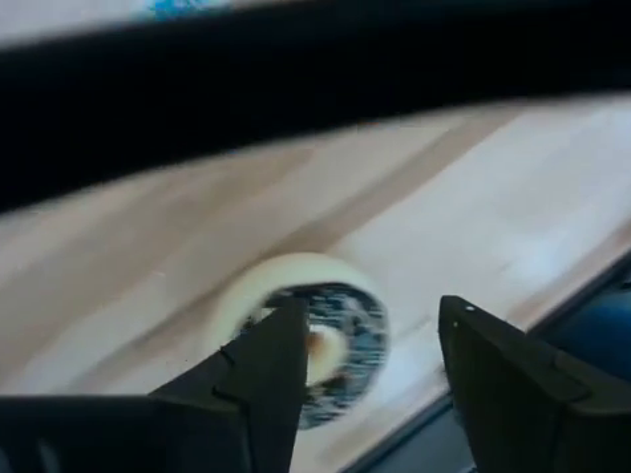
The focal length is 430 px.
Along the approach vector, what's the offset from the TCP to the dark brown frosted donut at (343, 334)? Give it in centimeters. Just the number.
6.6
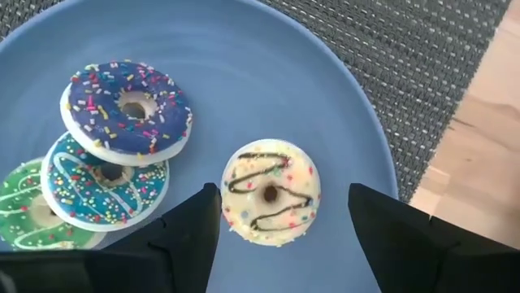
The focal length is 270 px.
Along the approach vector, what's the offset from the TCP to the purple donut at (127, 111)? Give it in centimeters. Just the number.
2.1
